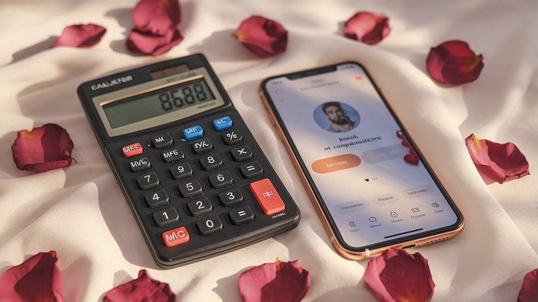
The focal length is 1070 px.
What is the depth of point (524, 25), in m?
0.750
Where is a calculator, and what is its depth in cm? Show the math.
Position in the image: (185, 161)
Opposite edges: (118, 73), (250, 242)
Apparent size = √((250 − 118)² + (242 − 73)²) = 214 px
Actual size ≈ 12.6 cm
Distance from the camera = focal length × actual size / apparent size = 1070 × 12.6 / 214 = 63.0 cm
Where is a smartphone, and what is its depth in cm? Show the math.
Position in the image: (357, 161)
Opposite edges: (290, 73), (423, 244)
Apparent size = √((423 − 290)² + (244 − 73)²) = 217 px
Actual size ≈ 13.0 cm
Distance from the camera = focal length × actual size / apparent size = 1070 × 13.0 / 217 = 64.1 cm
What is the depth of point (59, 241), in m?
0.600
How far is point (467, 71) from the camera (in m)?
0.709
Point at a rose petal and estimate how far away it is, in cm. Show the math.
Position in the image: (497, 159)
Opposite edges: (465, 142), (528, 174)
Apparent size = √((528 − 465)² + (174 − 142)²) = 71 px
Actual size ≈ 4.3 cm
Distance from the camera = focal length × actual size / apparent size = 1070 × 4.3 / 71 = 64.8 cm
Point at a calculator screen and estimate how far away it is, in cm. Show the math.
Position in the image: (157, 103)
Opposite edges: (106, 117), (210, 89)
Apparent size = √((210 − 106)² + (117 − 89)²) = 108 px
Actual size ≈ 6.7 cm
Distance from the camera = focal length × actual size / apparent size = 1070 × 6.7 / 108 = 66.4 cm
